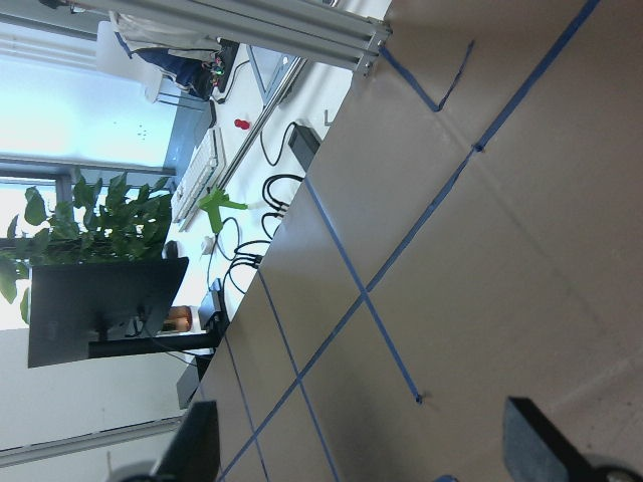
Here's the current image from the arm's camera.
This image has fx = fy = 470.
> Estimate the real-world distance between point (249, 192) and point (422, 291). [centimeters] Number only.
66
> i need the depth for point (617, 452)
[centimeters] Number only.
37
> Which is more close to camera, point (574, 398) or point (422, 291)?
point (574, 398)
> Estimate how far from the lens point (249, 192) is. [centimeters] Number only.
111
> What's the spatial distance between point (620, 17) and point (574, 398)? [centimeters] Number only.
31
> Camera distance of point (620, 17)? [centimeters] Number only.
36
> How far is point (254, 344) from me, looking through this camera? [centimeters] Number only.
94
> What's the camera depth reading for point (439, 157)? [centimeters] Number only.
52
